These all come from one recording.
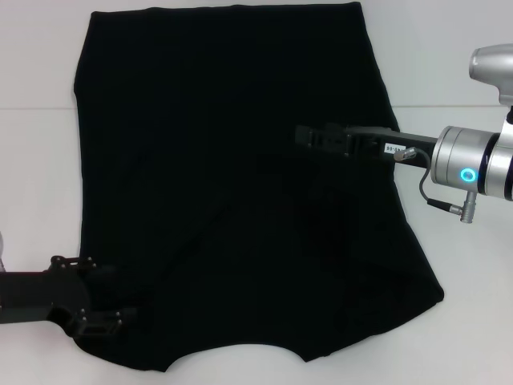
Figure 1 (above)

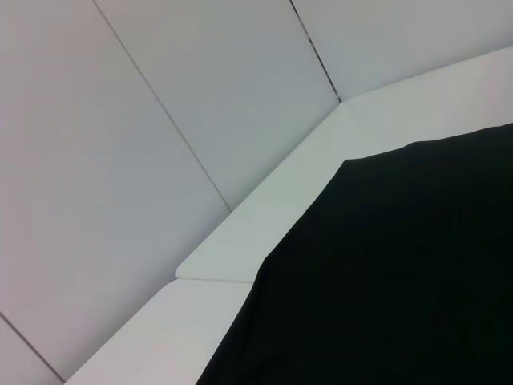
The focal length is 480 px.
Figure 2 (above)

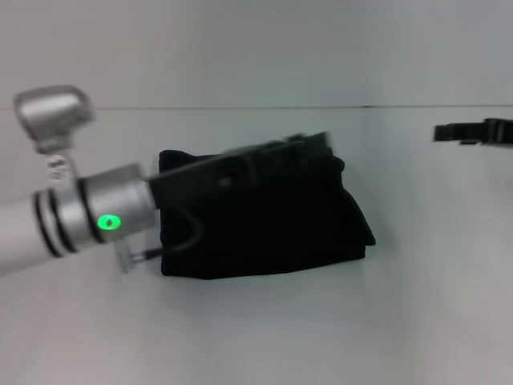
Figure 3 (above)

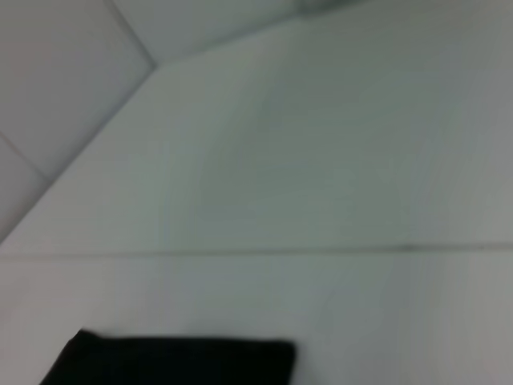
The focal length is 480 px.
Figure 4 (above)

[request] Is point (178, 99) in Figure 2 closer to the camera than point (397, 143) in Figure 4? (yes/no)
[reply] no
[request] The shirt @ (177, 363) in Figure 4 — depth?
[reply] ~0.410 m
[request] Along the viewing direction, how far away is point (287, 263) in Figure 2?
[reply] ~0.605 m
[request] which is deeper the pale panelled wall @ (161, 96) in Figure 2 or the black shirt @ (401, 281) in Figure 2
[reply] the pale panelled wall
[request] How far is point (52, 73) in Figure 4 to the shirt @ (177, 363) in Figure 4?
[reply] ~0.733 m
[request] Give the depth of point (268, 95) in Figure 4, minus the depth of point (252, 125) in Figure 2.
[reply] -0.235 m
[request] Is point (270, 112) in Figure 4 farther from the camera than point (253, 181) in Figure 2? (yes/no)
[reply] no
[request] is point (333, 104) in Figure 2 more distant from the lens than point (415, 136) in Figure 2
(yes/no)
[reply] yes
